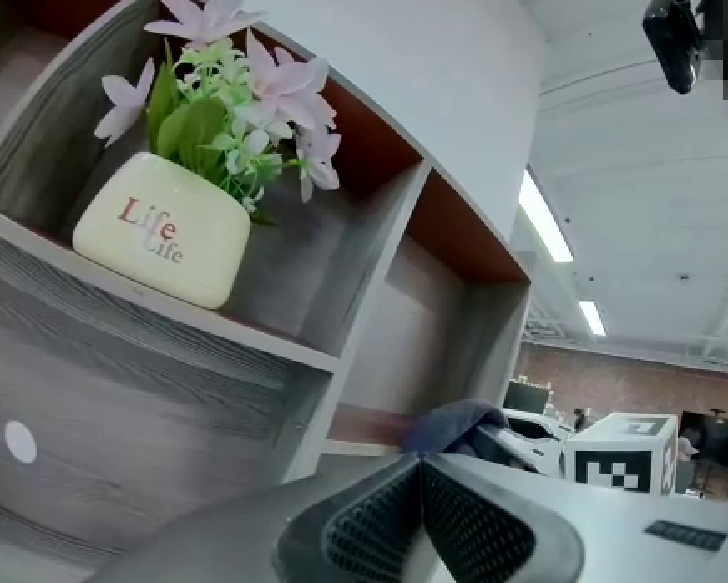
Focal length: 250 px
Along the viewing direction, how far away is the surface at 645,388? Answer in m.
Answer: About 2.24 m
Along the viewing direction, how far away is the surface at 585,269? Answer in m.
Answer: About 2.30 m
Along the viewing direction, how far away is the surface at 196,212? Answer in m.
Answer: About 0.16 m
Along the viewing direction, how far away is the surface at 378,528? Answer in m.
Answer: About 0.07 m
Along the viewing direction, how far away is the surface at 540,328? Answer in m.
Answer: About 4.02 m
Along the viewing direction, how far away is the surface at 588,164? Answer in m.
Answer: About 1.37 m
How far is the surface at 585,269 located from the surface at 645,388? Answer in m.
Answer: About 2.51 m
